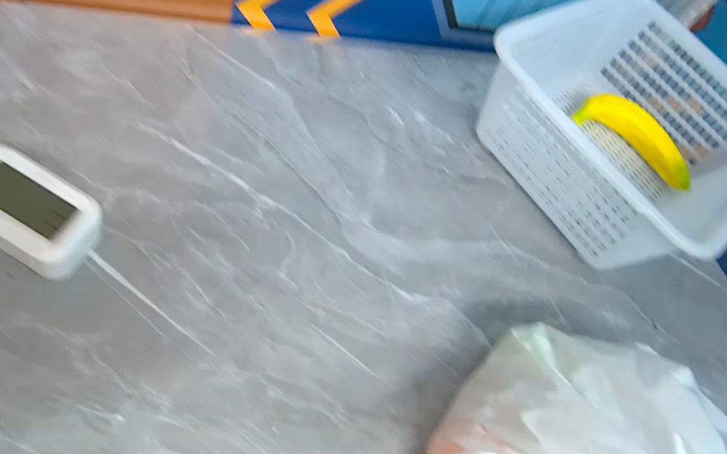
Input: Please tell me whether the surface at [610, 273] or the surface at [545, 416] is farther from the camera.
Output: surface at [610, 273]
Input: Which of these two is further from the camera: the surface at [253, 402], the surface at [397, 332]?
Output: surface at [397, 332]
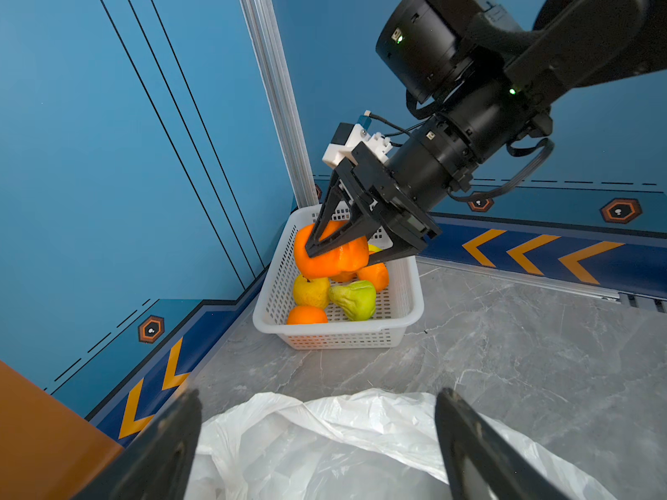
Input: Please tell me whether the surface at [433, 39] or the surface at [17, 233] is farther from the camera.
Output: surface at [17, 233]
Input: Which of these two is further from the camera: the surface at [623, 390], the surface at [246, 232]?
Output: surface at [246, 232]
